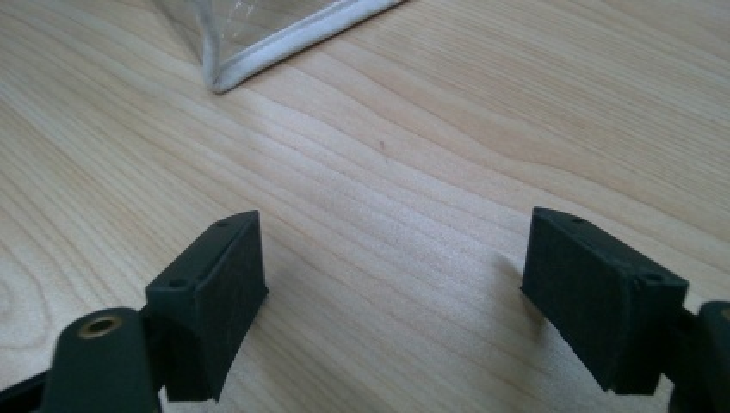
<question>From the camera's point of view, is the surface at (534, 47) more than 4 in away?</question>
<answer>yes</answer>
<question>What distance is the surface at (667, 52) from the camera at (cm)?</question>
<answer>15.6</answer>
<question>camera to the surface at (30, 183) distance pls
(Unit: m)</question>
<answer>0.126</answer>
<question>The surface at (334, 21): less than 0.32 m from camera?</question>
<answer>yes</answer>
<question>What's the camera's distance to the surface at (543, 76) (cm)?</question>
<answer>15.0</answer>
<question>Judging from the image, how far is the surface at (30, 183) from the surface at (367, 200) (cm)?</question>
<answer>11.5</answer>
